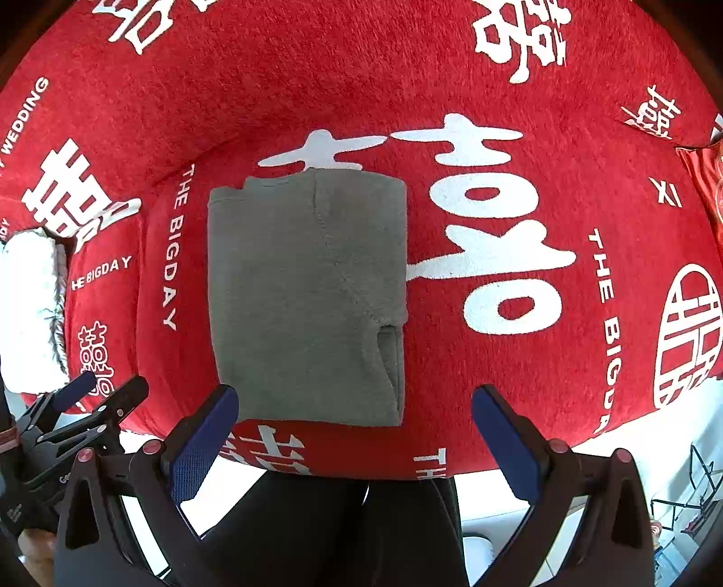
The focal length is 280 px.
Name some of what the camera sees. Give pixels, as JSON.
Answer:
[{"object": "red cushion", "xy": [705, 189]}]

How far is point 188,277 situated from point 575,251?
22.38 inches

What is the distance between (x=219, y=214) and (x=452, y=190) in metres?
0.295

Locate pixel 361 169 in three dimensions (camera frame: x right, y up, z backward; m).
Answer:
(0.006, 0.183, -0.343)

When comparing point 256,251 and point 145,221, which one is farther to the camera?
point 145,221

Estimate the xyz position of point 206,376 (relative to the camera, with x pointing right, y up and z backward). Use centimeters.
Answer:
(-23.3, -10.8, -38.2)

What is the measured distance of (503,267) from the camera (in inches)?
11.53

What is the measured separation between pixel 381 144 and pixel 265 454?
1.536 feet

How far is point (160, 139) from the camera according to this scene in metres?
0.312

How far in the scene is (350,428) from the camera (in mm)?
316

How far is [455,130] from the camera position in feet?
1.069

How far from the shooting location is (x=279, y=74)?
243 mm

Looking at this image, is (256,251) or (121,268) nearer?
(256,251)

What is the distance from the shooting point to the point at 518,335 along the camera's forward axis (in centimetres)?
28.3

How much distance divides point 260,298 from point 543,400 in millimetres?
351

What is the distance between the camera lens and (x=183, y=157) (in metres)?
0.374

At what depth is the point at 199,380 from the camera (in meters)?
0.385
